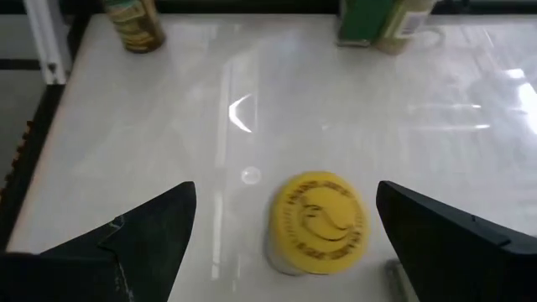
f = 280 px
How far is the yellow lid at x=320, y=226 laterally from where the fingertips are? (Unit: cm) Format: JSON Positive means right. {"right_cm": 1.4}
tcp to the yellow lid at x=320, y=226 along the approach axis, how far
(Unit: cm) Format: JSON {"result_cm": 1.1}
